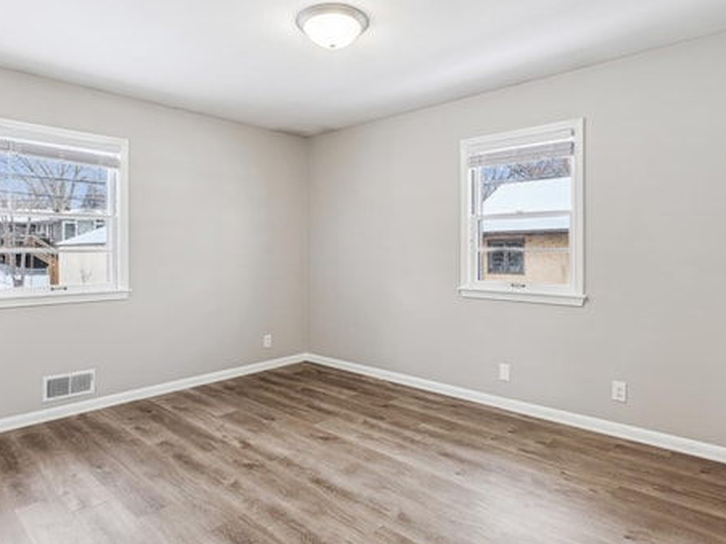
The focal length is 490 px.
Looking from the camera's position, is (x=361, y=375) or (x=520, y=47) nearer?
(x=520, y=47)

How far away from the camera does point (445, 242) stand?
170 inches

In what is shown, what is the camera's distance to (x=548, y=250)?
12.2ft

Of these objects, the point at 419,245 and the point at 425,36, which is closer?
the point at 425,36

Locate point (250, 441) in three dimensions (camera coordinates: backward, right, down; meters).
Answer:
(-3.31, -0.76, 1.14)

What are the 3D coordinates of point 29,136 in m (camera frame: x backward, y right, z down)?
(-3.58, -2.45, -1.00)

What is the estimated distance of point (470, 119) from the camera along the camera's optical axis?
13.4 ft

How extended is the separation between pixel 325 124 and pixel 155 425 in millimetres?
3206

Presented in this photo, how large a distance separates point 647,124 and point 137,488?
377 centimetres

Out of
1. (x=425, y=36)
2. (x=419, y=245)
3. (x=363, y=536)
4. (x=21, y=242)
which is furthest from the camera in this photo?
(x=419, y=245)

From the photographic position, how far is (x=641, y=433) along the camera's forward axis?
3.24 meters

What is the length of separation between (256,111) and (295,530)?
3.58 meters

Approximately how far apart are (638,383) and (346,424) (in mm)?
2018

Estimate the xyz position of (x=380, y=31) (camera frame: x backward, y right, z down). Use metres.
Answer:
(-2.89, 0.11, -1.44)

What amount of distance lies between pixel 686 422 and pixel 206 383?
3847 millimetres

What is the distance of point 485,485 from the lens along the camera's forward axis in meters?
2.69

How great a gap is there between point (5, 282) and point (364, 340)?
3.06 m

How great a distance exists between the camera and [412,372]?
15.1 ft

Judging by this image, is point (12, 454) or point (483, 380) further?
point (483, 380)

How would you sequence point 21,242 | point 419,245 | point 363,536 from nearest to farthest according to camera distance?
point 363,536, point 21,242, point 419,245

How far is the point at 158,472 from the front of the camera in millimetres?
2847

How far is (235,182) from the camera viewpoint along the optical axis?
16.1ft

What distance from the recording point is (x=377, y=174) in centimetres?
484
